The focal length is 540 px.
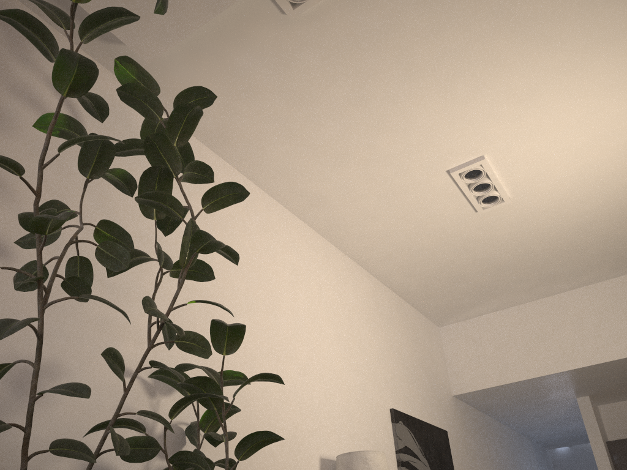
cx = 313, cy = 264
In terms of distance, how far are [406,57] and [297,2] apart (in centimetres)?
70

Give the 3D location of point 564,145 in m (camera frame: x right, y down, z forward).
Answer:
(1.72, -0.82, 3.72)

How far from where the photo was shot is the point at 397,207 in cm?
423

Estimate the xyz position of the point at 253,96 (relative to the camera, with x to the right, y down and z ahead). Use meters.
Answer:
(-0.35, -0.98, 3.17)

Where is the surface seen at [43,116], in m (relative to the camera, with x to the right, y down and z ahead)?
(-1.03, -0.56, 2.06)

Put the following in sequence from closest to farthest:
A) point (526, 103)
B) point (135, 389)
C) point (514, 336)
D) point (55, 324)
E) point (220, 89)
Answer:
point (55, 324), point (135, 389), point (220, 89), point (526, 103), point (514, 336)

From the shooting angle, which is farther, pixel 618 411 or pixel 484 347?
pixel 618 411

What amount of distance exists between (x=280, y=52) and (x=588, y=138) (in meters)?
2.19

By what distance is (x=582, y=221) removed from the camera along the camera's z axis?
180 inches

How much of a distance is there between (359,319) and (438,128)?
1807 millimetres

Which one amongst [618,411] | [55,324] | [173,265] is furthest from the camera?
[618,411]

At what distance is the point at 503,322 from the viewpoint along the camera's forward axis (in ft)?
19.8

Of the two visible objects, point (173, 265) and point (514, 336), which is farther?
point (514, 336)

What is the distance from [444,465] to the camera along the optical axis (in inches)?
201

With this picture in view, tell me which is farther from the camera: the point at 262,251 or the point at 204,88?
the point at 262,251

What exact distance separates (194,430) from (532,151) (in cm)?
286

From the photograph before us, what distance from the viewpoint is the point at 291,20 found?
9.00 feet

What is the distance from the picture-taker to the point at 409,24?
2.81 metres

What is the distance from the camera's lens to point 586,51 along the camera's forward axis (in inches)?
119

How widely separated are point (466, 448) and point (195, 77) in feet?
15.6

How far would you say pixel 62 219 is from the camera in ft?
4.21

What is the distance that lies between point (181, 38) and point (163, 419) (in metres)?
1.83

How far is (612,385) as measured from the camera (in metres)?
6.06
